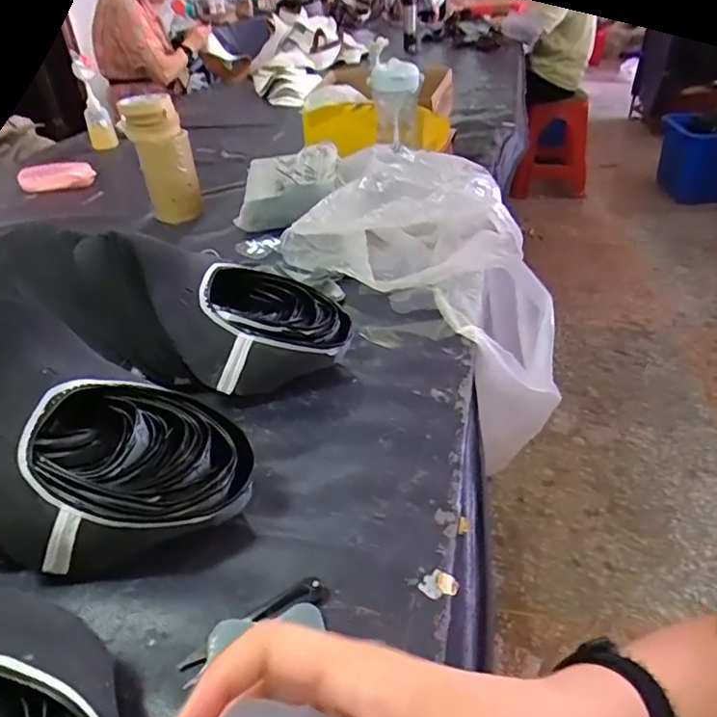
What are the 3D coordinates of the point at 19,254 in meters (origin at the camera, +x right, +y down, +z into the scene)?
(-0.365, -0.112, 0.588)

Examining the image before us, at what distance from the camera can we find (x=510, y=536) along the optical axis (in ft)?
4.22

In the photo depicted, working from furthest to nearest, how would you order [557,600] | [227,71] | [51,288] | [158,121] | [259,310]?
[227,71], [557,600], [158,121], [259,310], [51,288]

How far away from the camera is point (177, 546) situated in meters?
0.42

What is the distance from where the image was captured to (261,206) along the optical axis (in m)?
0.91

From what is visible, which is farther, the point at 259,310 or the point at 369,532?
the point at 259,310

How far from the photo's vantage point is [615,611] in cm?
111.8

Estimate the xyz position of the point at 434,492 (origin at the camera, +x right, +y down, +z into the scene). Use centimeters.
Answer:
(6.5, 11.5, 46.7)

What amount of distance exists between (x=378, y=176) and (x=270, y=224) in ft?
0.71

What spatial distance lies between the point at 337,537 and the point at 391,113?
0.85 meters

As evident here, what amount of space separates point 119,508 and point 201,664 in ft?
0.38

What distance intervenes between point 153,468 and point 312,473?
135 millimetres

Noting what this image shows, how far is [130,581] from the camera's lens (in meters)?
0.40

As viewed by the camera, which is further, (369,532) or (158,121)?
(158,121)

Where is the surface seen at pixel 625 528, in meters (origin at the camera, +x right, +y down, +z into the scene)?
(0.617, 0.392, 1.259)

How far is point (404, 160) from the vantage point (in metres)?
0.88

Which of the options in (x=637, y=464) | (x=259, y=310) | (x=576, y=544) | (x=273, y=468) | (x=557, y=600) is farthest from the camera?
(x=637, y=464)

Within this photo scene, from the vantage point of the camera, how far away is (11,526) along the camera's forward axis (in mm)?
377

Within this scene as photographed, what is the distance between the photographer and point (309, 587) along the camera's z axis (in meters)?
0.39

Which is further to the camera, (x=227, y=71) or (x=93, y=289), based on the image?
(x=227, y=71)

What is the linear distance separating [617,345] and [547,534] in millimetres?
836

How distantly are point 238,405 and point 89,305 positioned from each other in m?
0.17

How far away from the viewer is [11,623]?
30.7 centimetres
